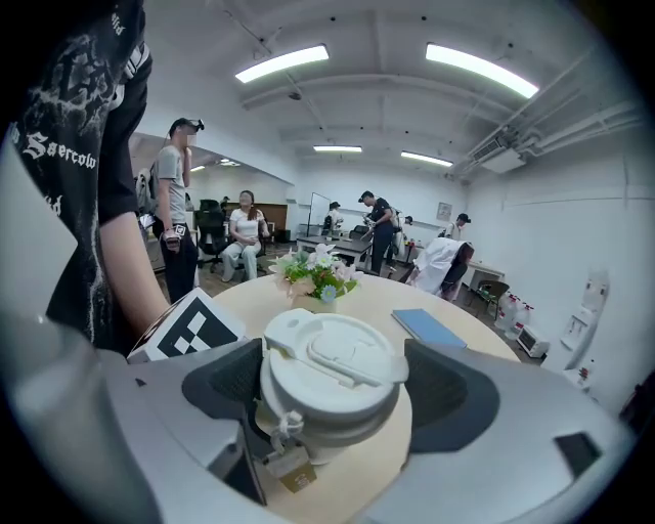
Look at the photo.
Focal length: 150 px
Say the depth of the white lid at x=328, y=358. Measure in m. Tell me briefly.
That's 0.07 m.

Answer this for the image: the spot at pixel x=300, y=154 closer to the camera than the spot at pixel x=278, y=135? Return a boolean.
False

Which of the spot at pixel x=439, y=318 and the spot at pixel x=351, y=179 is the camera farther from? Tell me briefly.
That's the spot at pixel x=351, y=179.

